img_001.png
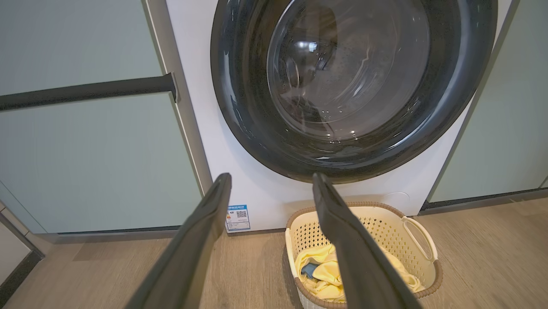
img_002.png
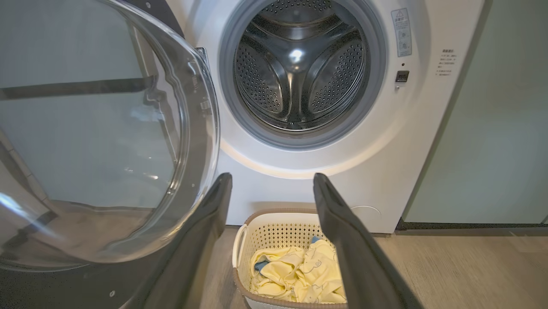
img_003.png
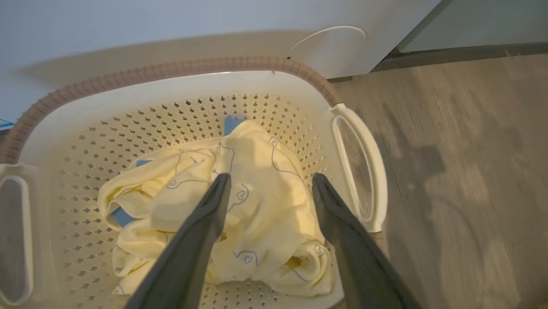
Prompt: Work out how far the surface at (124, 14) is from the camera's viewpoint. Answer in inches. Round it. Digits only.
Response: 6

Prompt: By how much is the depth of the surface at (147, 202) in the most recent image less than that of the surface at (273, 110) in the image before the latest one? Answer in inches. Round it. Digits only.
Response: 11

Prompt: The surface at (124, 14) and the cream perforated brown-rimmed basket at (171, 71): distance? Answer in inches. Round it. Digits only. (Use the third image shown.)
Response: 2

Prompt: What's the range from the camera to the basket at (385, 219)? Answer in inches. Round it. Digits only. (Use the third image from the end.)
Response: 21

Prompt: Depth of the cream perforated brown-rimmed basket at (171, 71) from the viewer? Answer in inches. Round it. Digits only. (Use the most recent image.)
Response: 8

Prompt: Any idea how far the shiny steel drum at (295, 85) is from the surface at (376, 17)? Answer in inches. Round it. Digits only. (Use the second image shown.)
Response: 7

